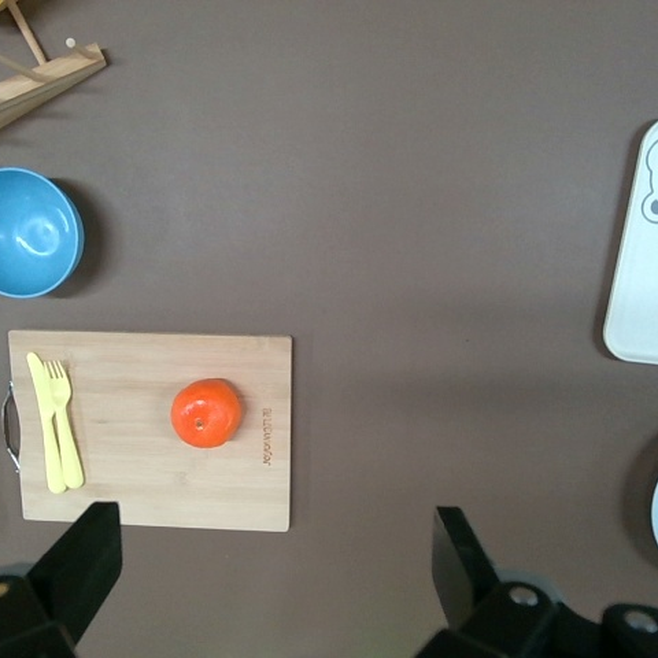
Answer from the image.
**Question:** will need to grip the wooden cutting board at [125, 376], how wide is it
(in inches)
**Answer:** 12.8 in.

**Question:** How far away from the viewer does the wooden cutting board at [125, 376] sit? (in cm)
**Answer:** 61.7 cm.

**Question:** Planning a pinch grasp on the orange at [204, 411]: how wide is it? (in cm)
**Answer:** 7.4 cm.

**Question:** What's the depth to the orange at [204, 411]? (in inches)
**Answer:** 22.1 in.

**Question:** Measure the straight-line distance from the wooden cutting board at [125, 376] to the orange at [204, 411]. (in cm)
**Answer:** 12.2 cm.

